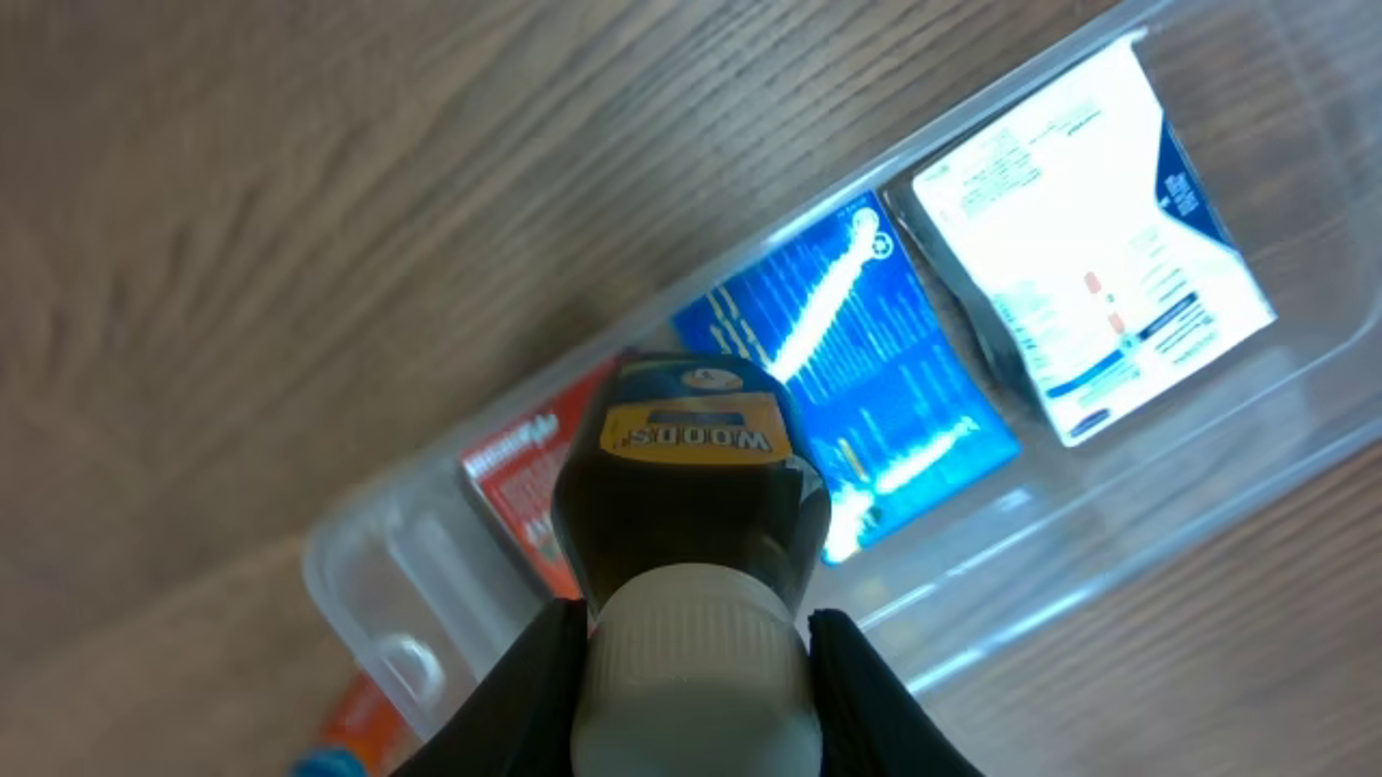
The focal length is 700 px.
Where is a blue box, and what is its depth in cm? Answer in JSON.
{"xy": [877, 370], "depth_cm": 24.0}
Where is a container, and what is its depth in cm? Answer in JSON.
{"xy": [370, 583], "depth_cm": 30.1}
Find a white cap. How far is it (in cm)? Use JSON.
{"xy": [696, 674], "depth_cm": 7.7}
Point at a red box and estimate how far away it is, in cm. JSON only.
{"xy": [515, 467], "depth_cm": 24.9}
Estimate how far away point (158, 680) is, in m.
0.311
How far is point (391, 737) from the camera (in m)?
0.297
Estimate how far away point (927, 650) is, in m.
0.309
